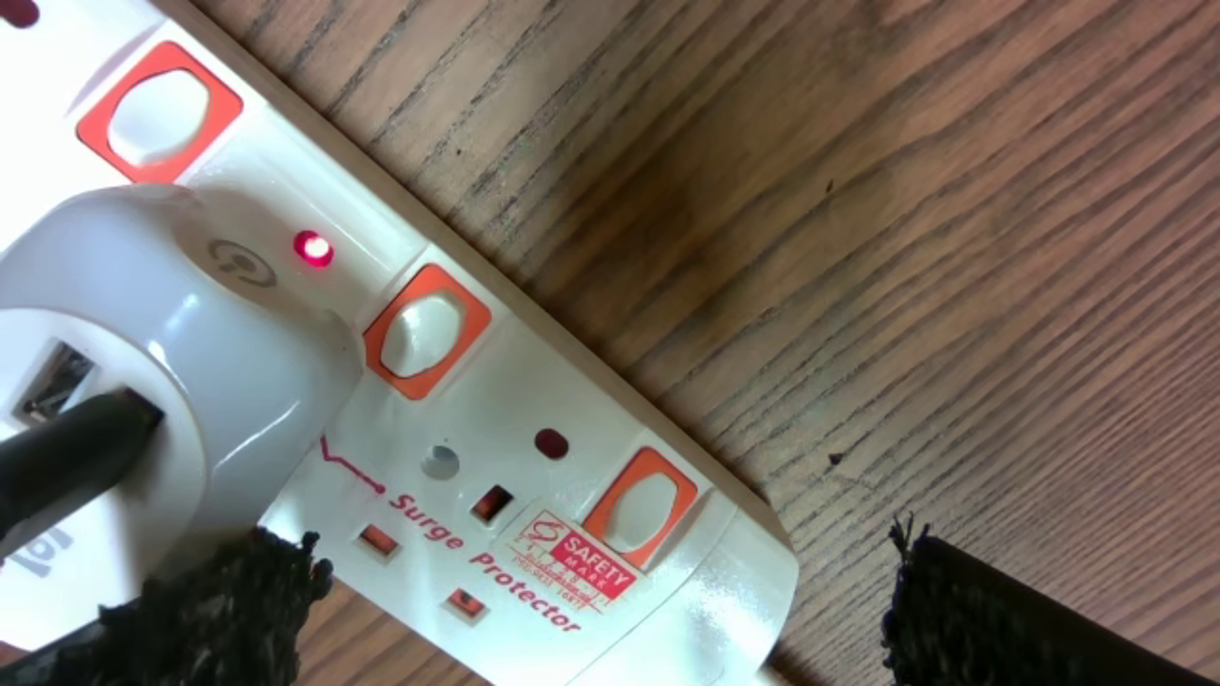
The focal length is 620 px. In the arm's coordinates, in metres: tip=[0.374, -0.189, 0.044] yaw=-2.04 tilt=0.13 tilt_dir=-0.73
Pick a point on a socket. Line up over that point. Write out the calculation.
Socket: at (519, 404)
Where the gripper would land: (600, 480)
Offset right in the picture ~ -0.014 m
Offset up in the picture ~ 0.015 m
Picture right, in the arm's axes = (cos(yaw), sin(yaw)) = (cos(-2.04), sin(-2.04)) = (-0.452, -0.892)
Picture up, in the arm's axes = (-sin(yaw), cos(yaw)) = (0.892, -0.452)
Move = offset right * picture right + offset up * picture up = -0.014 * (-0.452, -0.892) + 0.015 * (0.892, -0.452) = (0.020, 0.006) m
Target = tip + move = (0.374, -0.189) + (0.020, 0.006) = (0.394, -0.183) m
Length of the move = sqrt(0.020**2 + 0.006**2) = 0.021 m
Lined up already (within 0.02 m)? 0.021 >= 0.02, so no
